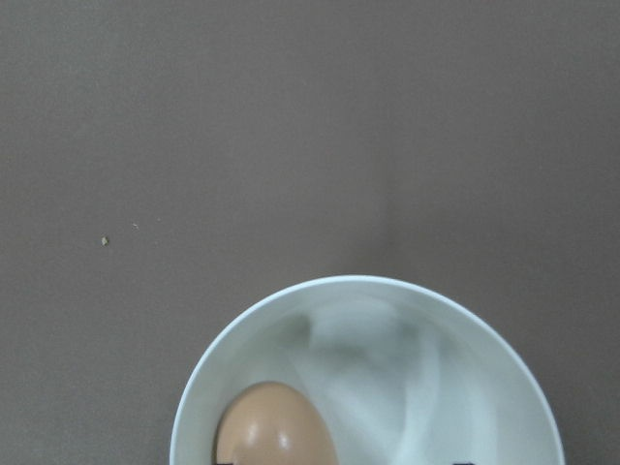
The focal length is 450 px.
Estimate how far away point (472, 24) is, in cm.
18.4
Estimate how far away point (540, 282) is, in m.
0.177
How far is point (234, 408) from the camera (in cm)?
16.9
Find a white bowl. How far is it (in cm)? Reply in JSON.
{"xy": [412, 382], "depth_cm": 17.7}
